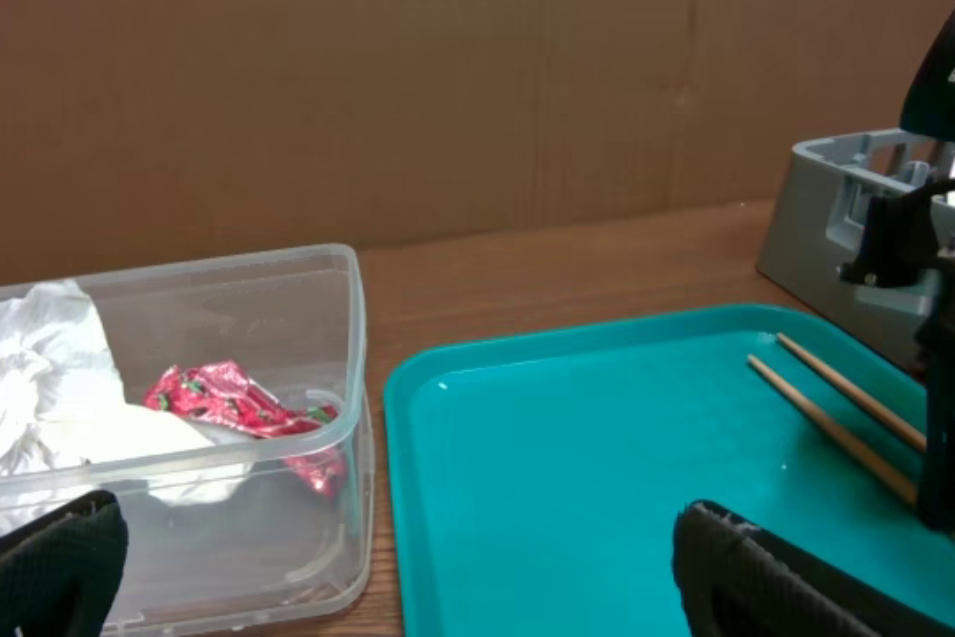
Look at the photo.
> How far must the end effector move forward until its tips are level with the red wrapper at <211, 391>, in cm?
22.3 cm
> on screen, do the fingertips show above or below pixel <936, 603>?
Above
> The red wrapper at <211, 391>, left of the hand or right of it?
Left
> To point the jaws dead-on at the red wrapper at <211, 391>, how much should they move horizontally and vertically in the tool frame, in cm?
11.6 cm left, 12.0 cm down
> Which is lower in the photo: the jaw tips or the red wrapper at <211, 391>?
The jaw tips
